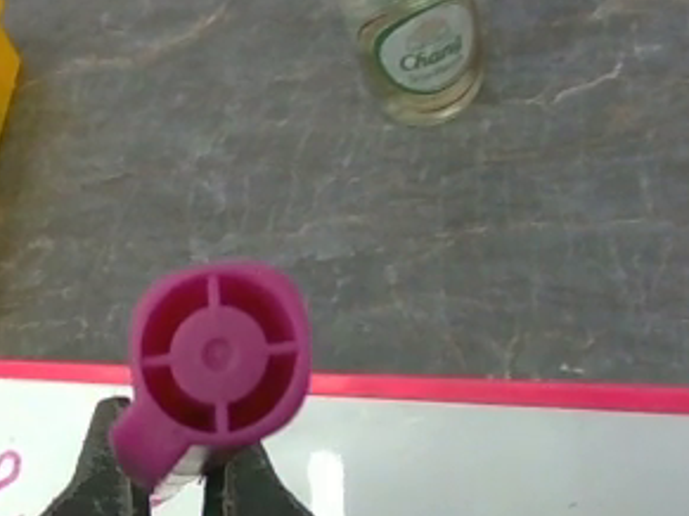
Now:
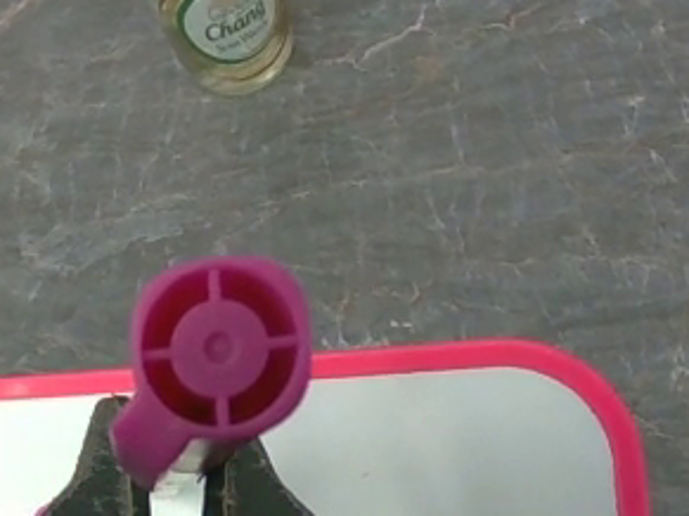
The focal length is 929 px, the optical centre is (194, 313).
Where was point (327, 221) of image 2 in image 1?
[503, 258]
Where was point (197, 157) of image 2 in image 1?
[374, 182]
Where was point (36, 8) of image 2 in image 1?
[225, 23]
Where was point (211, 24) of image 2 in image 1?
[408, 55]
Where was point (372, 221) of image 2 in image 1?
[550, 263]
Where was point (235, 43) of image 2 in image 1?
[428, 75]
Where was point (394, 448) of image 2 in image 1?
[605, 481]
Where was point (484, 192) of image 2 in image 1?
[671, 247]
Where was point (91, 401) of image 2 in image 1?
hidden
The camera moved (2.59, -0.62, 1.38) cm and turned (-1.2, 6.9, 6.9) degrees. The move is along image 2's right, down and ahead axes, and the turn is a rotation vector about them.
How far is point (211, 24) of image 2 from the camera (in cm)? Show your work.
Match in image 1: (408, 55)
Lens distortion: small
Corrected for the turn = (408, 55) rotated by (1.2, -6.9, -6.9) degrees = (261, 22)
Shift in x = 261 − 211 = 50 px
Pixels from centre = 261 − 194 = 67 px
Depth = (focal length × move right − pixels from centre × move ahead) ÷ shift = (929 × 2.59 − 67 × 1.38) ÷ 50 = (2406.11 − 92.46) ÷ 50 = 2313.65 ÷ 50 = 46.3 cm
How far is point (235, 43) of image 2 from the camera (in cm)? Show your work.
Match in image 1: (428, 75)
Lens distortion: small
Corrected for the turn = (428, 75) rotated by (1.2, -6.9, -6.9) degrees = (283, 40)
Shift in x = 283 − 235 = 48 px
Pixels from centre = 283 − 194 = 89 px
Depth = (focal length × move right − pixels from centre × move ahead) ÷ shift = (929 × 2.59 − 89 × 1.38) ÷ 48 = (2406.11 − 122.82) ÷ 48 = 2283.29 ÷ 48 = 47.6 cm
